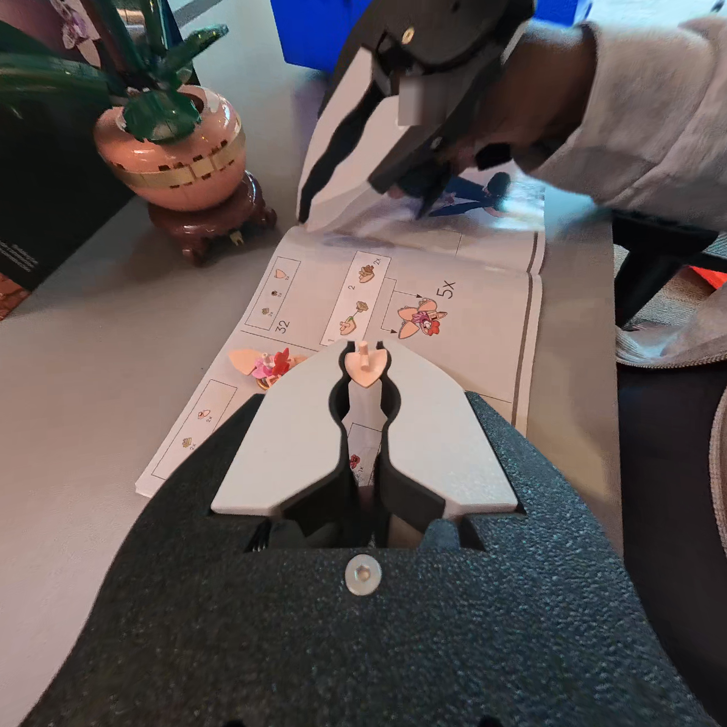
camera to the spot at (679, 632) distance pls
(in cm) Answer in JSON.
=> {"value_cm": 17.6}
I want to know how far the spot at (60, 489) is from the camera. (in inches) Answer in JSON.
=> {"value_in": 5.9}
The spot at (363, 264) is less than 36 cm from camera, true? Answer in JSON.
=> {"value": true}
